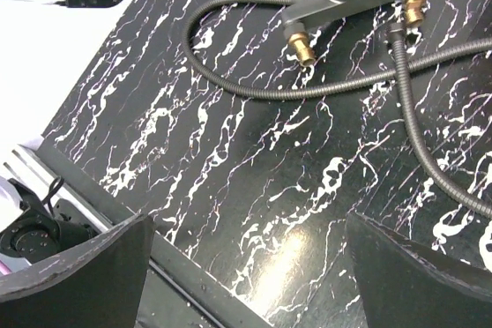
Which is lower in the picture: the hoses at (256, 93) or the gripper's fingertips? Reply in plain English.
In the picture, the gripper's fingertips appear lower than the hoses at (256, 93).

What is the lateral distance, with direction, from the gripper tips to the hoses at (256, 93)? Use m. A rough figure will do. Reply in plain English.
With respect to the gripper tips, the lateral displacement of the hoses at (256, 93) is 0.01 m right.

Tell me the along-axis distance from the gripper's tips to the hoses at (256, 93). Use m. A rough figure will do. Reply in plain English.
The hoses at (256, 93) lies ahead of the gripper tips, along the gripper axis, by 0.31 m.

